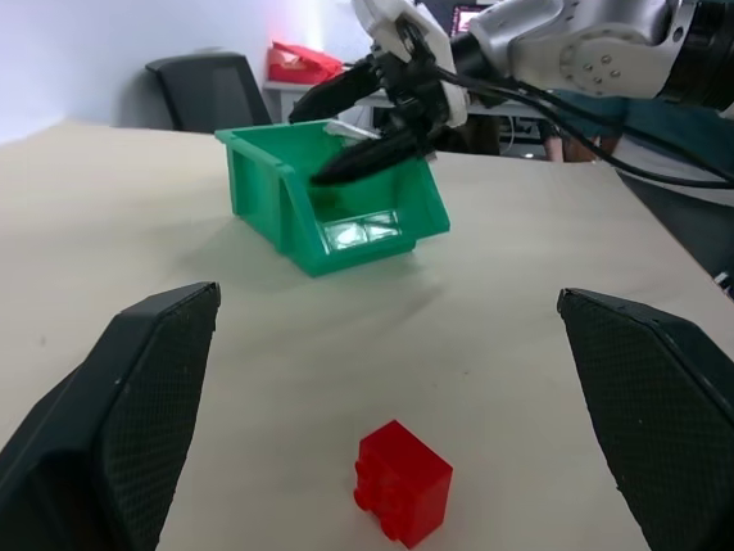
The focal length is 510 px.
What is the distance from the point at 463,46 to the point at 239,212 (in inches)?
9.23

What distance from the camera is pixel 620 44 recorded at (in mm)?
312

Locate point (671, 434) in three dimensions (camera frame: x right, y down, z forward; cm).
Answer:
(4.2, 2.2, 6.9)

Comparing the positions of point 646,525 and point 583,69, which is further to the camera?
point 583,69

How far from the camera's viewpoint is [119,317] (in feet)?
0.242

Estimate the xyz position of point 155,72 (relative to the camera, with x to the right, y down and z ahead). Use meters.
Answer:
(-0.378, -0.364, 0.888)

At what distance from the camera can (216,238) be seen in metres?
0.422

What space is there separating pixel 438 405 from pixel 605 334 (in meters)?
0.183

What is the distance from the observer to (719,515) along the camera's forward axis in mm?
62

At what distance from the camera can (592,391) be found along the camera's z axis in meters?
0.090

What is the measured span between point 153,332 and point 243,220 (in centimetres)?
39.8

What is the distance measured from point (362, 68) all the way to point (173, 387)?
358 millimetres

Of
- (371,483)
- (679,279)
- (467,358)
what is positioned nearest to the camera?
(371,483)

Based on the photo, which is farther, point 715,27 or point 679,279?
point 679,279

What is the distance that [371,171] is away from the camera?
13.97 inches

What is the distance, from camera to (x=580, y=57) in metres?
0.327

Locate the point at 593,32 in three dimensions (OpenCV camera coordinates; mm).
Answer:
(141, -152, 314)

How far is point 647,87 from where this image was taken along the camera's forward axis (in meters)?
0.328

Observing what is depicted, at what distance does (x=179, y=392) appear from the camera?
0.078 m

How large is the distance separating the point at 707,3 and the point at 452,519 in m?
0.332

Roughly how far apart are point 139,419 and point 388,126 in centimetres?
31.0

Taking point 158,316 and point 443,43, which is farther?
point 443,43

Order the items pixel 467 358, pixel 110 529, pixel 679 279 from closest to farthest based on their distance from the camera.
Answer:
pixel 110 529
pixel 467 358
pixel 679 279
